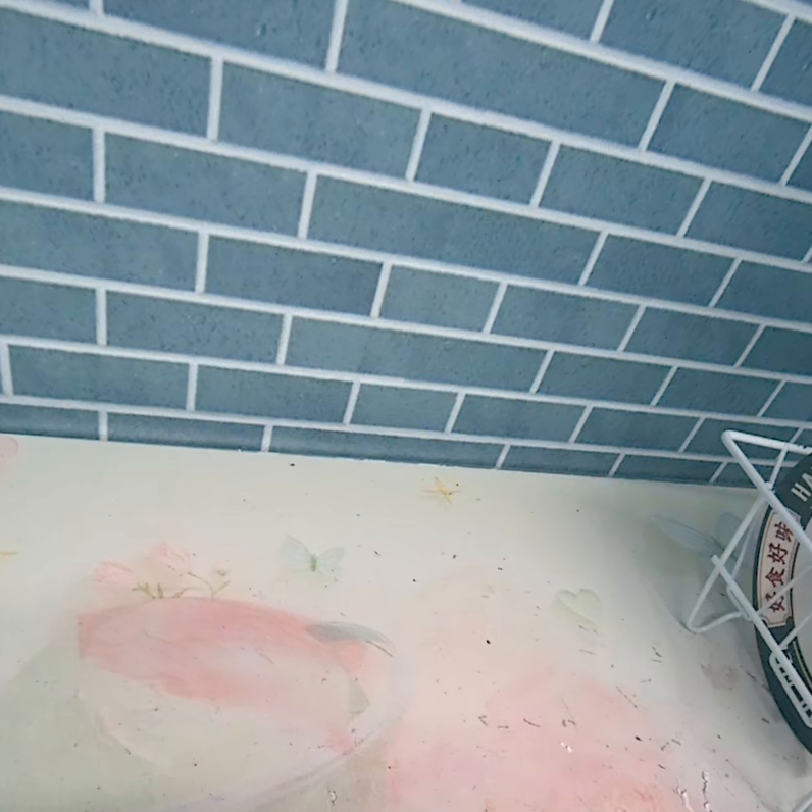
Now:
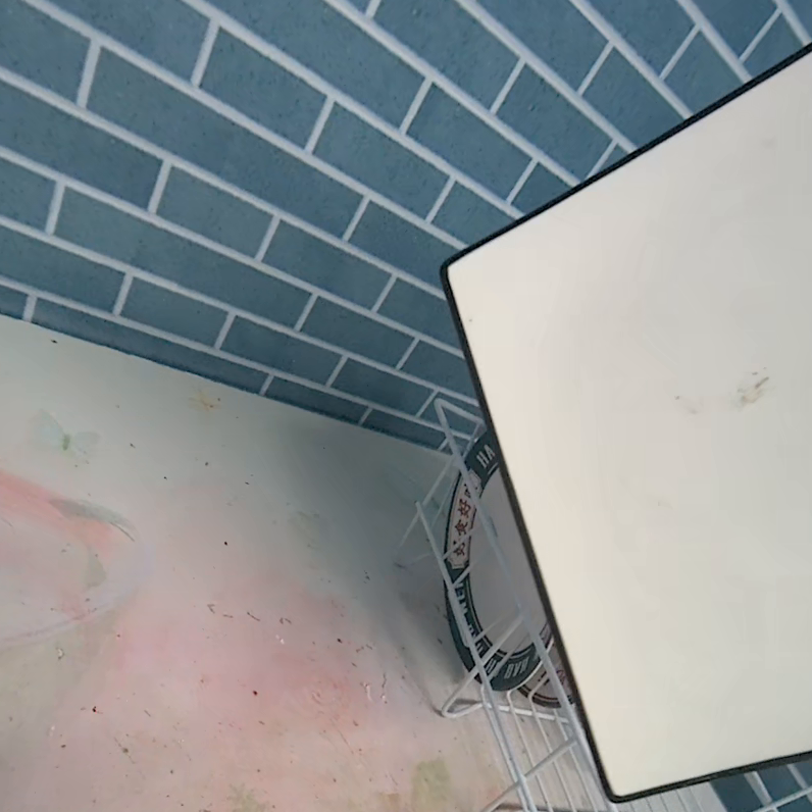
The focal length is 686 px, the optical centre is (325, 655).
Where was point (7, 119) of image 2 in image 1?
[238, 271]
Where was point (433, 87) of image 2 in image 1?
[676, 88]
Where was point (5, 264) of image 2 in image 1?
[243, 403]
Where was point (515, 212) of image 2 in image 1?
[792, 191]
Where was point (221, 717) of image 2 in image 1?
out of view
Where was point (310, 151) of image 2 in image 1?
[536, 204]
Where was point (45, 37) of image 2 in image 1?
[266, 185]
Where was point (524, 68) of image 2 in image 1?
[794, 25]
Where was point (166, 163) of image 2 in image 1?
[386, 265]
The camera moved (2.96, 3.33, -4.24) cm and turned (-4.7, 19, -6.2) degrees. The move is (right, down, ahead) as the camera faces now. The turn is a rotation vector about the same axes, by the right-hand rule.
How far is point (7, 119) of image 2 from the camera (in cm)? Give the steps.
Match in image 1: (238, 271)
Lens distortion: small, but non-square pixels can throw off triangulation
Depth ~ 43.9 cm
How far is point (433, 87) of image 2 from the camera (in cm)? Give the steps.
Match in image 1: (676, 88)
Lens distortion: small, but non-square pixels can throw off triangulation
Depth ~ 50.2 cm
